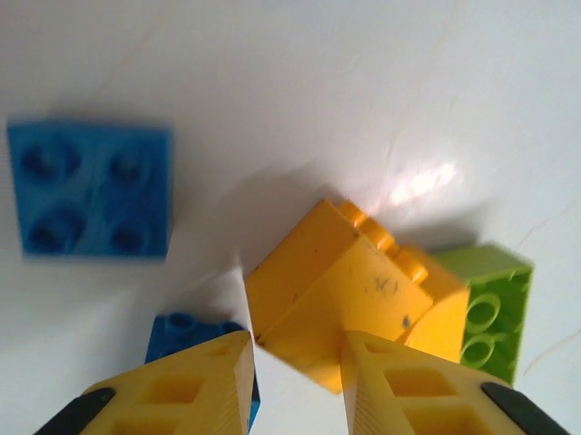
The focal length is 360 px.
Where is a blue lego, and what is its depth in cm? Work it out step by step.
Position in the image: (93, 181)
Endpoints: (87, 254), (90, 123)
Apparent span = √((90 - 87)² + (254 - 123)²) = 131 px
Real span ≈ 3.0 cm
Distance = focal length · real span / apparent span = 360 · 3.0 / 131 = 8.2 cm
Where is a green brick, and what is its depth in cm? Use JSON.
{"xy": [497, 276], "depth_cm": 10.7}
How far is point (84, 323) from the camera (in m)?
0.109
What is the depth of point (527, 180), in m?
0.128
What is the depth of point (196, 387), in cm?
7.0
